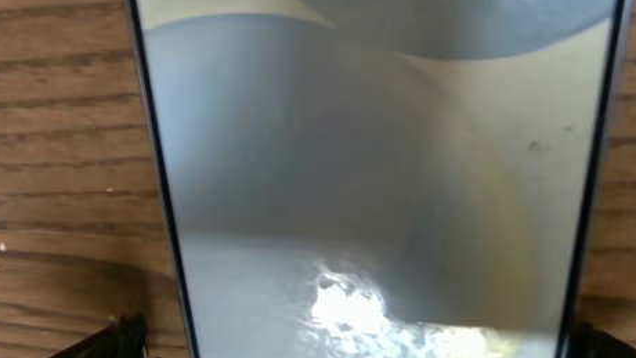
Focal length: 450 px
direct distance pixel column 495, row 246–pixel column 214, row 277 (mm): 54
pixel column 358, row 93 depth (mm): 73
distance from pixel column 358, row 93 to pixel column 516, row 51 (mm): 26
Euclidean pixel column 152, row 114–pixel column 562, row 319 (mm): 85
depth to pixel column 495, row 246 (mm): 79
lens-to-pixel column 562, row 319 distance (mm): 83
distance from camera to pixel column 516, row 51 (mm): 68
